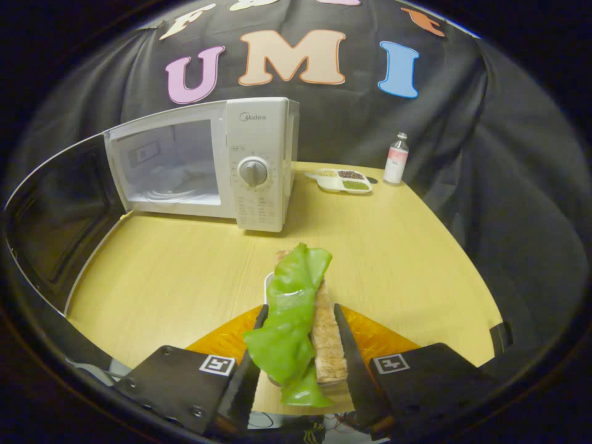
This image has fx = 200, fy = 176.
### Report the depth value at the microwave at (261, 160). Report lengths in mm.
272

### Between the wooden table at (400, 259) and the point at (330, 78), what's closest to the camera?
wooden table at (400, 259)

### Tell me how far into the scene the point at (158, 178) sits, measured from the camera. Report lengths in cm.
35.2

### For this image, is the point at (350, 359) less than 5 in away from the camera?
yes

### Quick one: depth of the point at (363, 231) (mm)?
396

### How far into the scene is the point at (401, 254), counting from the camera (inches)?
13.3

